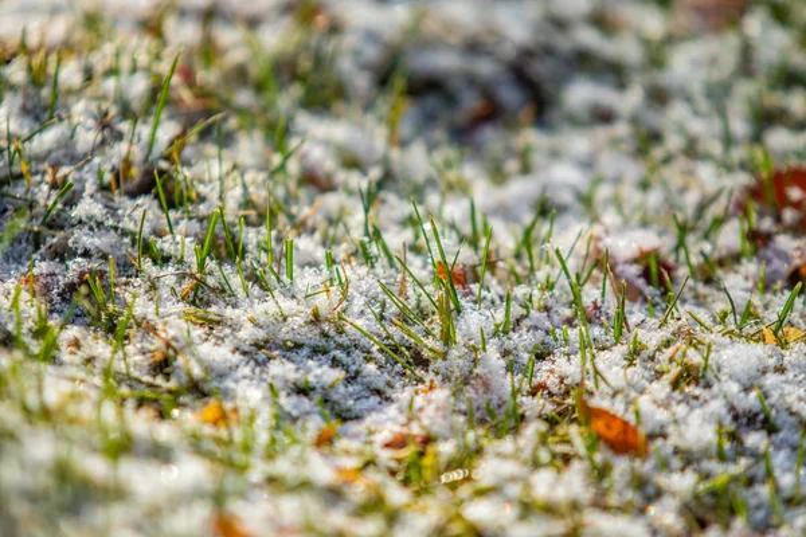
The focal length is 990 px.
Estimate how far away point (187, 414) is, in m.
0.319
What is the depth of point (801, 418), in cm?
32.8
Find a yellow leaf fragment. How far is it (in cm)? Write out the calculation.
Pixel: (614, 431)
Edges: (580, 406), (646, 453)
Apparent size = sqrt((646 - 580)^2 + (453 - 406)^2) = 81 px
True size: about 2.6 cm
Distance from the camera = focal length * true size / apparent size = 990 * 2.6 / 81 = 31.8 cm
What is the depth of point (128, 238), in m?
0.385
